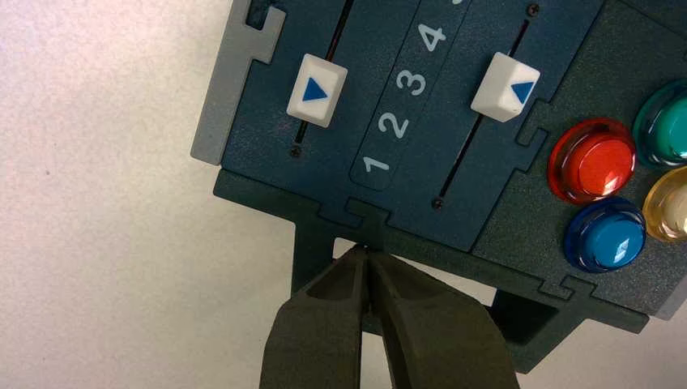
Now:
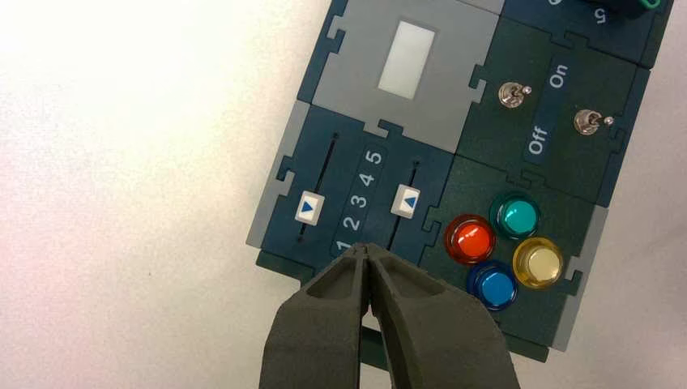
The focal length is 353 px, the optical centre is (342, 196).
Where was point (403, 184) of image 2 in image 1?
[501, 53]
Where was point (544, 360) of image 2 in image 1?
[638, 331]
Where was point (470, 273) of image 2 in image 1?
[575, 218]
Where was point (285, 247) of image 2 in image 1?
[268, 165]
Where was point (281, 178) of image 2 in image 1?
[257, 24]
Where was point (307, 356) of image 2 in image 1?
on the gripper
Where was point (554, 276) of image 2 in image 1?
out of view
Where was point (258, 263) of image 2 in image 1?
[217, 192]
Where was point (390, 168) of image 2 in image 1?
[479, 17]
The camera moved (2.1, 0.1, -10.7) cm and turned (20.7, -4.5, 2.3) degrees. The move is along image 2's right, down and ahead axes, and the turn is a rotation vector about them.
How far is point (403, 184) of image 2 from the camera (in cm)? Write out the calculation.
In image 1: (501, 53)
Lens distortion: small
Corrected for the turn = (501, 53) rotated by (-20.7, 4.5, -2.3) degrees = (519, 179)
Parallax in x = 519 - 403 = 116 px
Pixels from centre = 519 - 342 = 177 px
Depth = (focal length * move right - pixels from centre * move ahead) / parallax = (353 * 2.1 - 177 * (-10.7)) / 116 = (741.3 - (-1893.9)) / 116 = 2635.2 / 116 = 22.7 cm
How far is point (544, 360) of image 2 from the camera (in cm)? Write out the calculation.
In image 1: (638, 331)
Lens distortion: small
Corrected for the turn = (638, 331) rotated by (-20.7, 4.5, -2.3) degrees = (786, 514)
Parallax in x = 786 - 544 = 242 px
Pixels from centre = 786 - 342 = 444 px
Depth = (focal length * move right - pixels from centre * move ahead) / parallax = (353 * 2.1 - 444 * (-10.7)) / 242 = (741.3 - (-4750.8)) / 242 = 5492.1 / 242 = 22.7 cm
